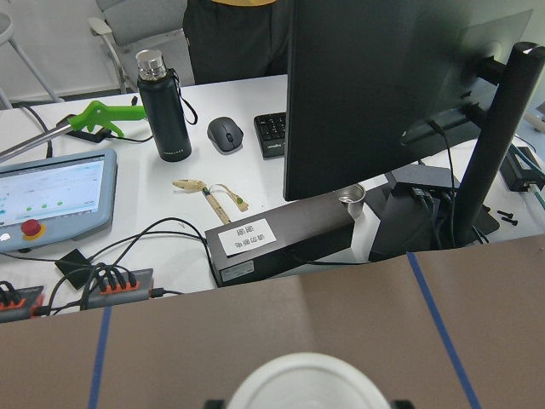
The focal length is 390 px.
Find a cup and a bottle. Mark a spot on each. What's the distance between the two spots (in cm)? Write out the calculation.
Cup: pixel (351, 195), depth ≈ 70.4 cm
Bottle: pixel (157, 84), depth ≈ 71.9 cm
Difference across the image ≈ 40.4 cm
Depth difference = 71.9 - 70.4 = 1.5 cm
Distance = √(difference across the image² + depth difference²) = √(40.4² + 1.5²) = 40.4 cm
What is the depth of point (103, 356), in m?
0.457
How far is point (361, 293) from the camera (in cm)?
49.7
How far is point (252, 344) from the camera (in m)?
0.460
